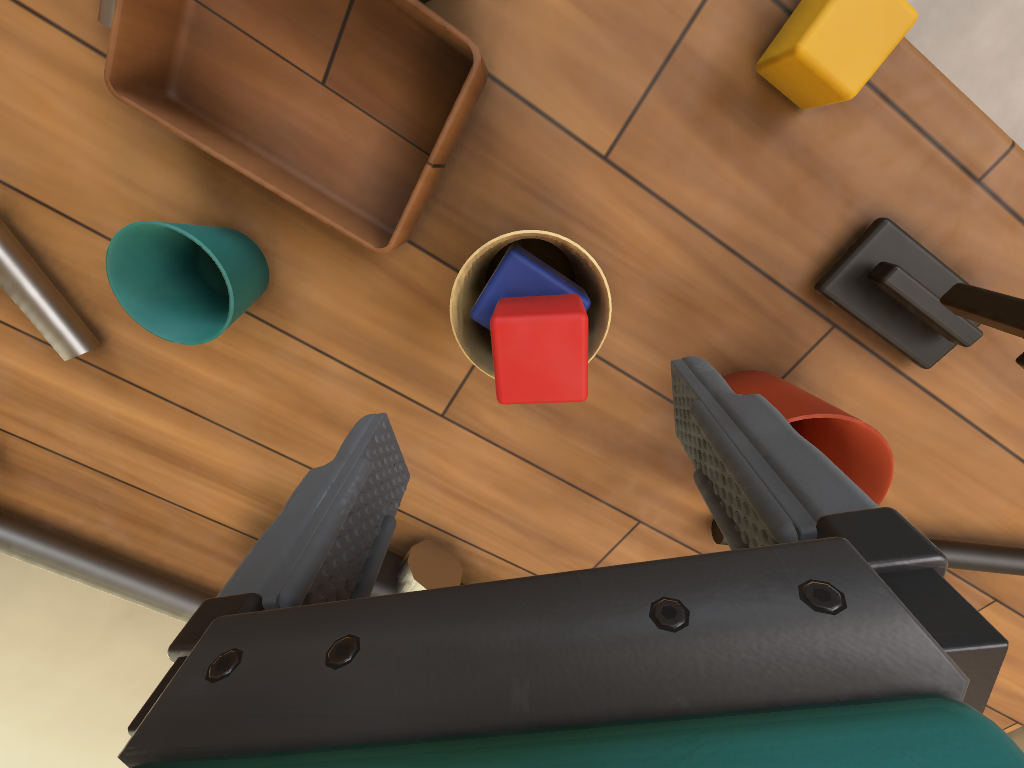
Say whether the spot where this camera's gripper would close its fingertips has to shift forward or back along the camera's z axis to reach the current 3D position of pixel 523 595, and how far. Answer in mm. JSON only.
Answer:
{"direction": "back", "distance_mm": 91}

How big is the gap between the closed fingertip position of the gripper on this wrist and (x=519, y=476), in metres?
0.280

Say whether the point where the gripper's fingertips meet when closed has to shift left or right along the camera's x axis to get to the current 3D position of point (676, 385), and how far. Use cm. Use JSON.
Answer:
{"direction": "right", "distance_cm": 4.5}

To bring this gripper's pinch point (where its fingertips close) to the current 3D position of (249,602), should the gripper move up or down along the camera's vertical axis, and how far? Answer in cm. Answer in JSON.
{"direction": "down", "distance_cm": 2.8}

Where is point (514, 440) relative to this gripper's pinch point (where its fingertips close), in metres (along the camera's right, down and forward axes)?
(-0.004, 0.038, 0.252)

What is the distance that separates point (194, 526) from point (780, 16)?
0.647 m

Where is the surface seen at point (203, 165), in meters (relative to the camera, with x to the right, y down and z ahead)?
(-0.218, -0.154, 0.314)

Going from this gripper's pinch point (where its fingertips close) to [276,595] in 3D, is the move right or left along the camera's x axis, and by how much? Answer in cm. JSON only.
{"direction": "left", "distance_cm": 5.2}

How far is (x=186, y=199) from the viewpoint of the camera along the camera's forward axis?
1.065 feet

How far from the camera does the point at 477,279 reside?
31.2cm

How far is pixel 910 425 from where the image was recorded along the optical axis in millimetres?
384

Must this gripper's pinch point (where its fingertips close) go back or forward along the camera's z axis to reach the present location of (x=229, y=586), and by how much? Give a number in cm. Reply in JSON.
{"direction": "back", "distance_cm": 6.3}

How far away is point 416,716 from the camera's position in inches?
1.99

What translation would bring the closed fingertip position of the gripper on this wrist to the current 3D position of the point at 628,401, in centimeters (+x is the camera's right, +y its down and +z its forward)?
(9.4, 0.2, 23.1)

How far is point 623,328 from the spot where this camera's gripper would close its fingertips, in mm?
226

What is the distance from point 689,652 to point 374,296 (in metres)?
0.342

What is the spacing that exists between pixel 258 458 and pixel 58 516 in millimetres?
247

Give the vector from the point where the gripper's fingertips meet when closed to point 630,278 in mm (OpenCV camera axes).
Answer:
(83, -93, 185)

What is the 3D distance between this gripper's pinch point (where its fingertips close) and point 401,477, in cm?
4.8

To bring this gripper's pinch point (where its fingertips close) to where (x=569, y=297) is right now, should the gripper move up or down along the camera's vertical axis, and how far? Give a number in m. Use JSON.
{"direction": "up", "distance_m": 0.062}
